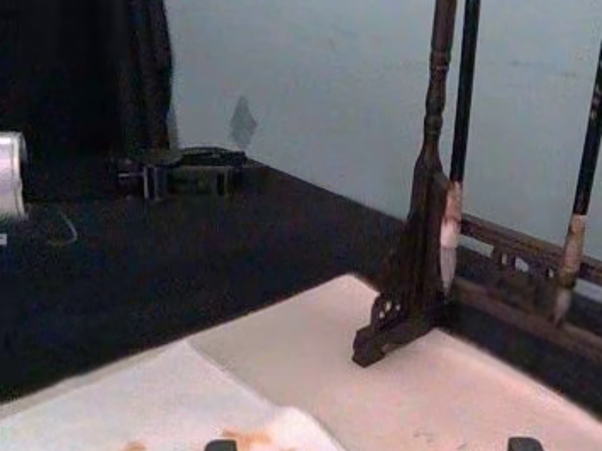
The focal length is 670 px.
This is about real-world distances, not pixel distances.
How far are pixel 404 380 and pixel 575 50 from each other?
0.286 meters

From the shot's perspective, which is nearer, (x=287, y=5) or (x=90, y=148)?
(x=287, y=5)

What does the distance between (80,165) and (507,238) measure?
0.268 m

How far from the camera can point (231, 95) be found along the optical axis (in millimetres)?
932

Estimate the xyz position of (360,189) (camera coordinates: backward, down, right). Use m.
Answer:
(-0.753, -0.041, 0.068)

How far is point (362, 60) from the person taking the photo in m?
0.702

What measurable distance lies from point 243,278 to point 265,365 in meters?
0.136

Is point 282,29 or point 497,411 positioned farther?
point 282,29

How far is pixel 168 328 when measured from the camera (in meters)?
0.516

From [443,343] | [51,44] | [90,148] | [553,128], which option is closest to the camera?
[443,343]

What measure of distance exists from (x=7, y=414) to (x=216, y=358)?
0.445 ft

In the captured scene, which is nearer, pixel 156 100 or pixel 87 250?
pixel 87 250

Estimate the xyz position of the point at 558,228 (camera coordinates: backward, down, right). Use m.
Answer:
(-0.555, 0.002, 0.219)

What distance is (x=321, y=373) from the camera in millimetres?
451

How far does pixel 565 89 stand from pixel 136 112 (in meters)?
0.703

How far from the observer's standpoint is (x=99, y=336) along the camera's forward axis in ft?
1.665

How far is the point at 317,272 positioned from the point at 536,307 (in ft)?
0.782

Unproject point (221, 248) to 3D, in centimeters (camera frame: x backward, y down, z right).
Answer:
(-64.7, 2.3, -7.5)

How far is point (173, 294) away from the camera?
56.6 cm

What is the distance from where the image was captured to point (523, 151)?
56.6 centimetres

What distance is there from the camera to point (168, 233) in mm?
688

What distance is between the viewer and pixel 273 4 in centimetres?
80.0

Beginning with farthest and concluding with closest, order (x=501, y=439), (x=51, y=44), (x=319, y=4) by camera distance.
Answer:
(x=51, y=44), (x=319, y=4), (x=501, y=439)
